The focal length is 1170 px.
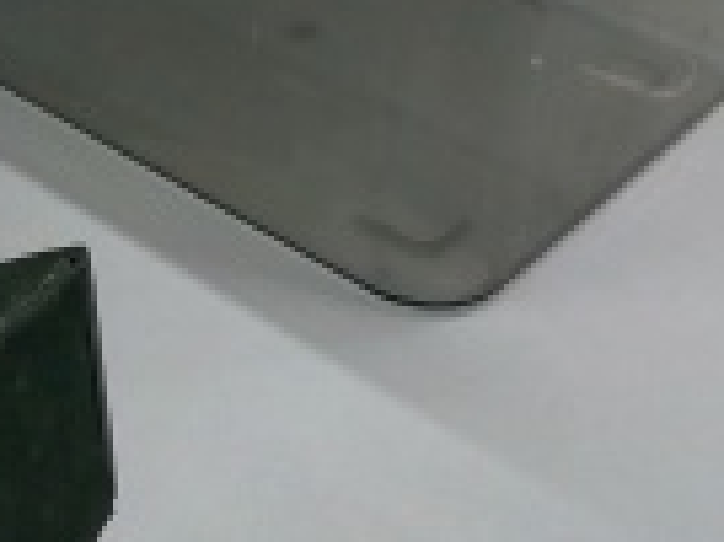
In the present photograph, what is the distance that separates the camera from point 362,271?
0.852 feet

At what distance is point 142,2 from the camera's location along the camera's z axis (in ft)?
0.861

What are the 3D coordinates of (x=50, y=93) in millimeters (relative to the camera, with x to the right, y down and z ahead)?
(-77, -45, 306)

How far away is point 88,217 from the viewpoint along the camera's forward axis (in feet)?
0.913

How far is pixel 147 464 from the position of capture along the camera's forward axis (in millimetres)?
220

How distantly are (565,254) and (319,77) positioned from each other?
0.077 metres

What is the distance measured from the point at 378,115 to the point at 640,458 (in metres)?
0.086

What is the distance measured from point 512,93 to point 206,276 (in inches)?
3.20

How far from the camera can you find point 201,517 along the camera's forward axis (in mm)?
211

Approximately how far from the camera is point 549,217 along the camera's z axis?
10.54 inches

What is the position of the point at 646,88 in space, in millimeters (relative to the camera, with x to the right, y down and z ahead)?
(70, -45, 279)

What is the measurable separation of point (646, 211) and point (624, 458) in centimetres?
8.7

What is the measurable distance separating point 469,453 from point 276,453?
0.036 meters

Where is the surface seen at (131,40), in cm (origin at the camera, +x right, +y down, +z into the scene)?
(-5.2, -5.3, 27.3)

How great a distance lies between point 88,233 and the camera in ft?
0.898

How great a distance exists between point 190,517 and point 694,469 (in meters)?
0.095

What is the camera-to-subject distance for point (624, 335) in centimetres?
25.4

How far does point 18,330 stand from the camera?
8.2 cm
